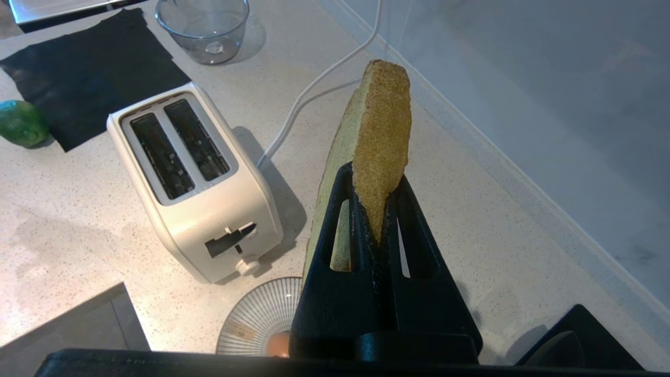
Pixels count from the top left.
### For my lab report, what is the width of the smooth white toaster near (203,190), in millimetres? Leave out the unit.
123

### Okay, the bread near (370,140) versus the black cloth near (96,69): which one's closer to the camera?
bread

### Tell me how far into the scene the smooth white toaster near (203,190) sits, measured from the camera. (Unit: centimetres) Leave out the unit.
37.4

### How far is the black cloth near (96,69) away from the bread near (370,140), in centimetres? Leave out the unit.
77.4

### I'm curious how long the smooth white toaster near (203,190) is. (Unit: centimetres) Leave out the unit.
26.0

